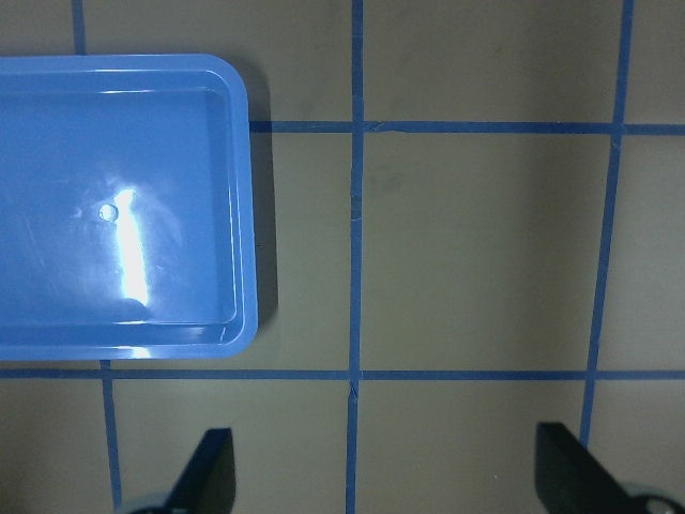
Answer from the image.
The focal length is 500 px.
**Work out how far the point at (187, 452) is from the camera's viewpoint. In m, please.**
approx. 0.516 metres

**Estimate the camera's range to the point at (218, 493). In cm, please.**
approx. 12.9 centimetres

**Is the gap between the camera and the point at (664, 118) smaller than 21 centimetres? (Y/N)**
N

